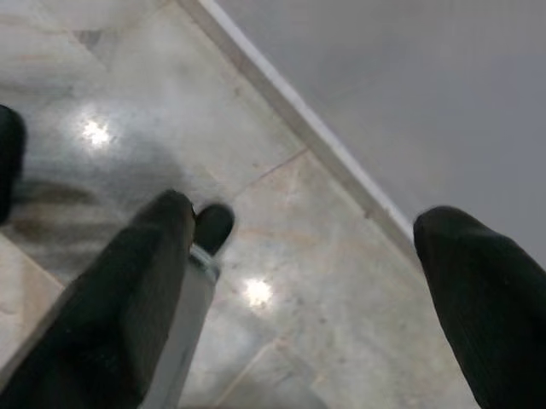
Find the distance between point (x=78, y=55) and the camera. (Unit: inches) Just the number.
23.2

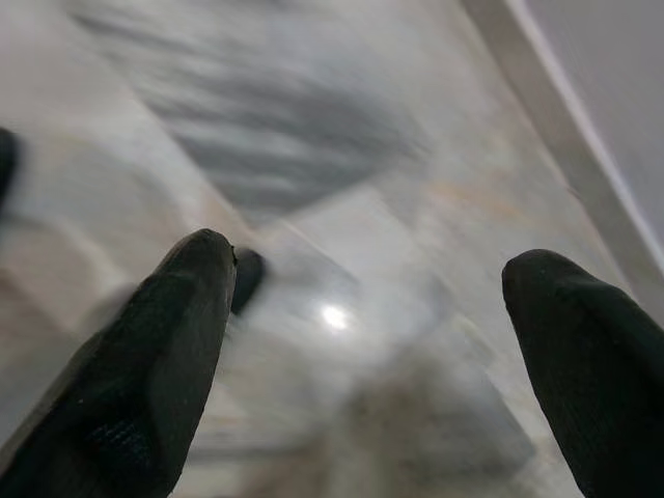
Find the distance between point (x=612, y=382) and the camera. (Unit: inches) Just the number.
2.5

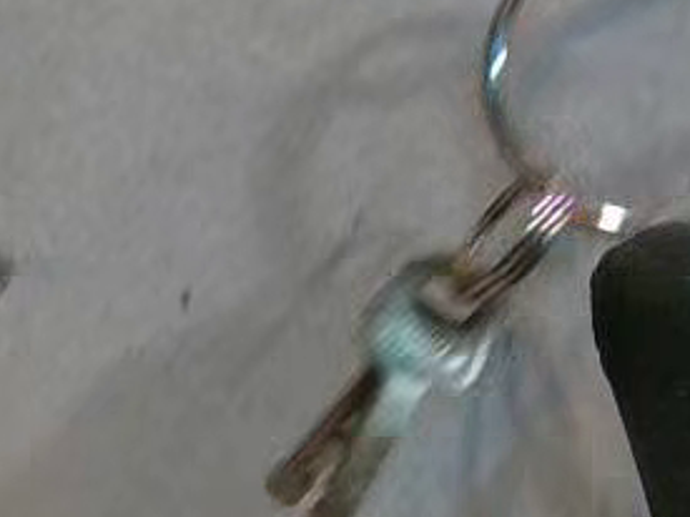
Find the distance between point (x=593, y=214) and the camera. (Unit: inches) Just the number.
5.2

